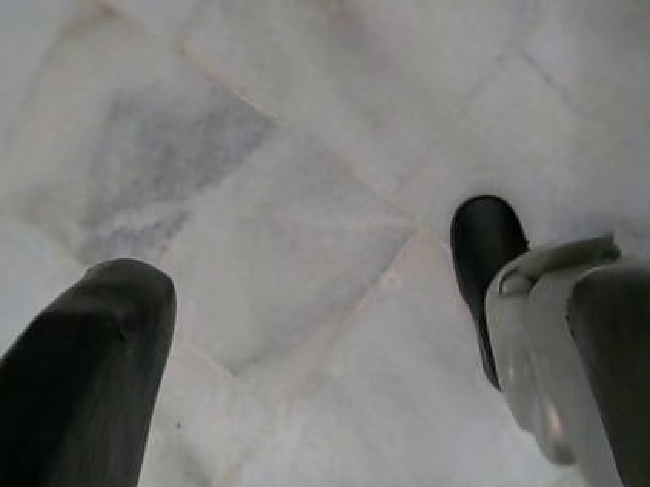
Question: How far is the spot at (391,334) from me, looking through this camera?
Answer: I'd say 25.0 inches.

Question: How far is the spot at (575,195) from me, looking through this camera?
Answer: I'd say 23.7 inches.

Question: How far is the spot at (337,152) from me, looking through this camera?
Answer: I'd say 25.0 inches.

